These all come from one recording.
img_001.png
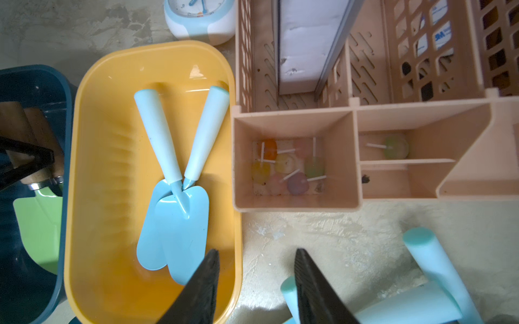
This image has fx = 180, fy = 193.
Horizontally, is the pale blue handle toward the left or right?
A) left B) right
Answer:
A
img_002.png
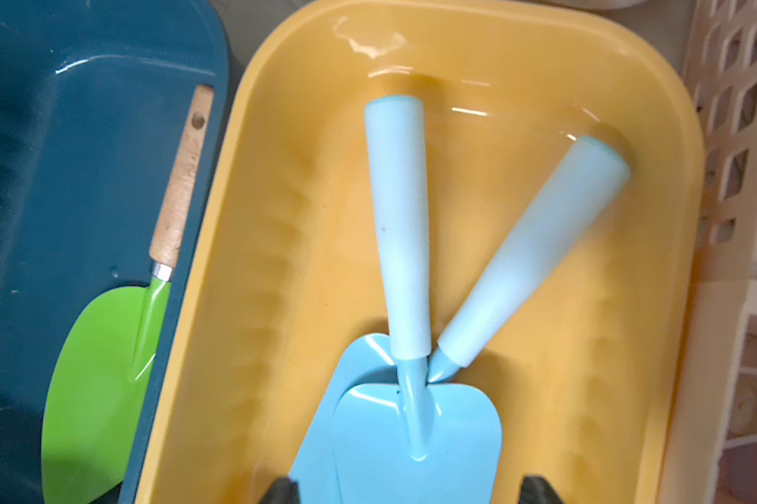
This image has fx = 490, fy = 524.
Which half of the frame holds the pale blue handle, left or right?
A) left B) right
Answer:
B
